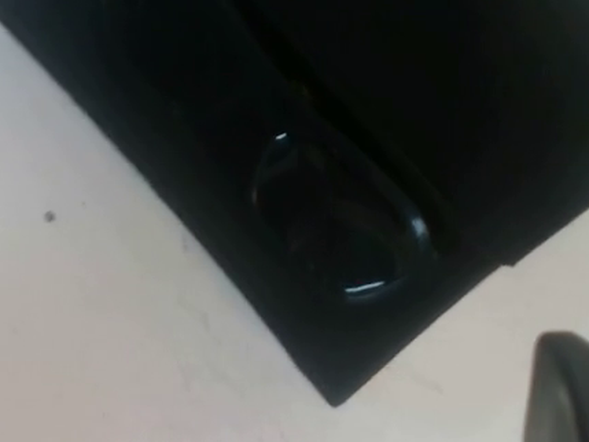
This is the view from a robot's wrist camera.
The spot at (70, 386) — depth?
I'd estimate 28.3 cm.
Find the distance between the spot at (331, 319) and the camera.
Roughly 26.9 cm from the viewpoint.
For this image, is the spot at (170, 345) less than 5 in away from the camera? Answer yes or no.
No.
